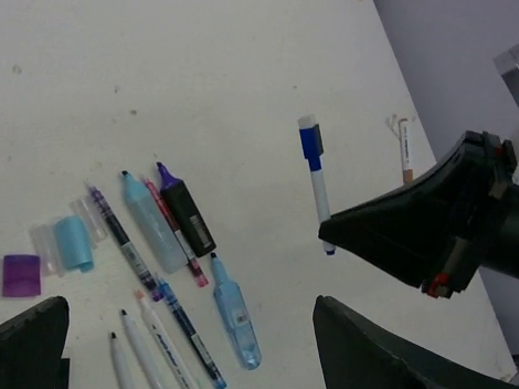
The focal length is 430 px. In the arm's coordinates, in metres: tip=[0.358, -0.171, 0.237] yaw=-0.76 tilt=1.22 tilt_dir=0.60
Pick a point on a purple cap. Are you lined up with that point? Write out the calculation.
Purple cap: pixel (20, 270)
Where the gripper would land if lowered straight down: (56, 339)
Offset right in the image ≈ -0.034 m
Offset up in the image ≈ 0.048 m
Image right, in the arm's axes = (cos(yaw), sin(yaw)) = (cos(-0.76), sin(-0.76)) = (0.725, -0.689)
Image up, in the arm's axes = (-sin(yaw), cos(yaw)) = (0.689, 0.725)
Move = offset right × image right + offset up × image up = -0.034 × (0.725, -0.689) + 0.048 × (0.689, 0.725) = (0.008, 0.058) m
Target = tip + move = (0.358, -0.171) + (0.008, 0.058) = (0.366, -0.113) m
Length of the move = √(0.008² + 0.058²) = 0.059 m
Lined up (within 0.02 m)? 0.059 ≥ 0.02, so no
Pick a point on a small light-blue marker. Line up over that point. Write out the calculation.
Small light-blue marker: pixel (226, 293)
Where the gripper would land if lowered straight down: (56, 339)
Offset right in the image ≈ 0.150 m
Offset up in the image ≈ 0.049 m
Image right, in the arm's axes = (cos(yaw), sin(yaw)) = (cos(-0.76), sin(-0.76)) = (0.725, -0.689)
Image up, in the arm's axes = (-sin(yaw), cos(yaw)) = (0.689, 0.725)
Move = offset right × image right + offset up × image up = 0.150 × (0.725, -0.689) + 0.049 × (0.689, 0.725) = (0.143, -0.068) m
Target = tip + move = (0.358, -0.171) + (0.143, -0.068) = (0.501, -0.239) m
Length of the move = √(0.143² + (-0.068)²) = 0.158 m
Already lined up (within 0.02 m)? 0.158 ≥ 0.02, so no
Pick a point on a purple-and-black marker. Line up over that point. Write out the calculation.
Purple-and-black marker: pixel (120, 237)
Where the gripper would land if lowered straight down: (56, 339)
Offset right in the image ≈ 0.042 m
Offset up in the image ≈ 0.088 m
Image right, in the arm's axes = (cos(yaw), sin(yaw)) = (cos(-0.76), sin(-0.76)) = (0.725, -0.689)
Image up, in the arm's axes = (-sin(yaw), cos(yaw)) = (0.689, 0.725)
Move = offset right × image right + offset up × image up = 0.042 × (0.725, -0.689) + 0.088 × (0.689, 0.725) = (0.091, 0.035) m
Target = tip + move = (0.358, -0.171) + (0.091, 0.035) = (0.449, -0.136) m
Length of the move = √(0.091² + 0.035²) = 0.097 m
Already lined up (within 0.02 m)? 0.097 ≥ 0.02, so no
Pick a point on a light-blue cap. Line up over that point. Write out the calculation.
Light-blue cap: pixel (70, 231)
Where the gripper would land if lowered straight down: (56, 339)
Offset right in the image ≈ -0.003 m
Offset up in the image ≈ 0.081 m
Image right, in the arm's axes = (cos(yaw), sin(yaw)) = (cos(-0.76), sin(-0.76)) = (0.725, -0.689)
Image up, in the arm's axes = (-sin(yaw), cos(yaw)) = (0.689, 0.725)
Move = offset right × image right + offset up × image up = -0.003 × (0.725, -0.689) + 0.081 × (0.689, 0.725) = (0.054, 0.061) m
Target = tip + move = (0.358, -0.171) + (0.054, 0.061) = (0.412, -0.110) m
Length of the move = √(0.054² + 0.061²) = 0.081 m
Already lined up (within 0.02 m)? 0.081 ≥ 0.02, so no
